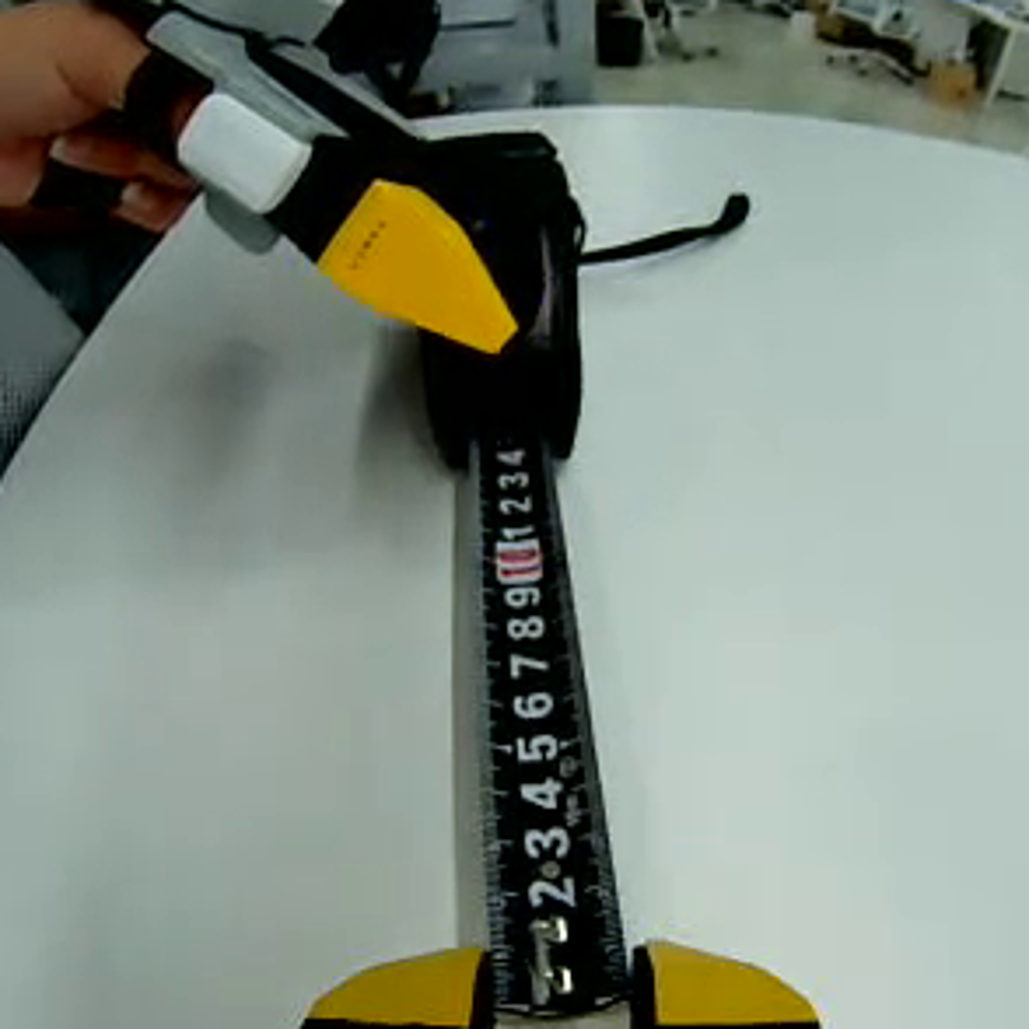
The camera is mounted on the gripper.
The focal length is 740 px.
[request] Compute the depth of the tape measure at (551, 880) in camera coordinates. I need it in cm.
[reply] Looks like 11.4 centimeters.
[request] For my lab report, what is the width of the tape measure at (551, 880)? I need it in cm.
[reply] 2.0 centimeters wide.
